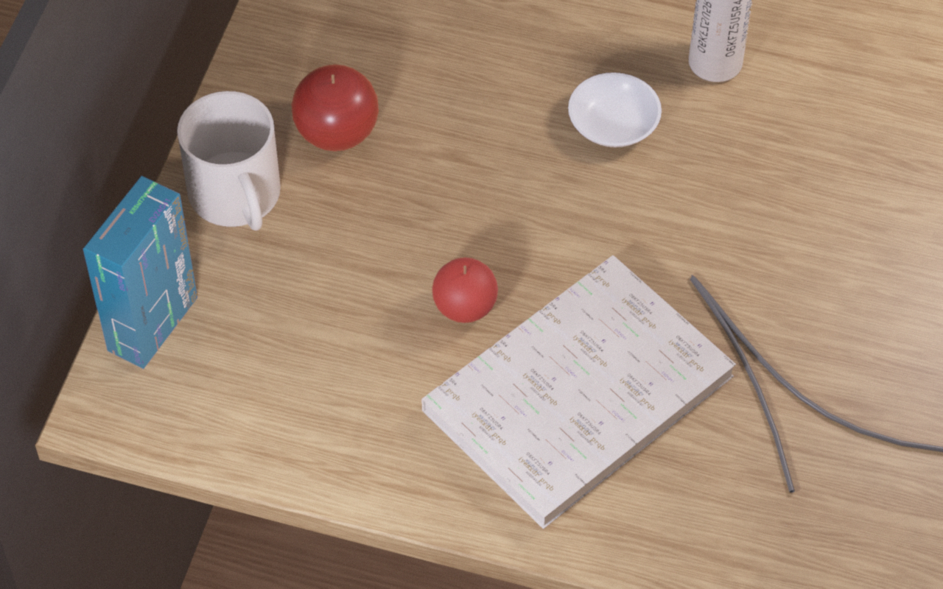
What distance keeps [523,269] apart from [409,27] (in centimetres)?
31.3

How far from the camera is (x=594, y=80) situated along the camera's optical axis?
7.432ft

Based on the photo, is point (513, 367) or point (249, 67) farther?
point (249, 67)

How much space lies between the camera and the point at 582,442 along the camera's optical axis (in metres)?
2.039

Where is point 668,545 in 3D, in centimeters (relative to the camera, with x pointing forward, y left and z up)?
(200.6, -16.9, -21.6)

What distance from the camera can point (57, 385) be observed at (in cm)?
228.5

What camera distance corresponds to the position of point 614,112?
7.430 feet

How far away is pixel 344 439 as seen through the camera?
2.064 metres

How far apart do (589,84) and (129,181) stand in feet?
1.561

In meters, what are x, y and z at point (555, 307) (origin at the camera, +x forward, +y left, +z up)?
(2.117, -0.076, -0.012)

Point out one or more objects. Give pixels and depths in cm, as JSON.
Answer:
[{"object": "bowl", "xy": [614, 110], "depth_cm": 226.6}]

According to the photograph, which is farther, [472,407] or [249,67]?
[249,67]

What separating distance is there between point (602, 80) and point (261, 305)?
407 millimetres

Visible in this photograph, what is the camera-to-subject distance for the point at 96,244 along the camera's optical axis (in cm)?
198.2

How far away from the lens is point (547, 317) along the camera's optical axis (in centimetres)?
211.1

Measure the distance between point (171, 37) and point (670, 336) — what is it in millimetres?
633

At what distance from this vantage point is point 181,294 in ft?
6.920
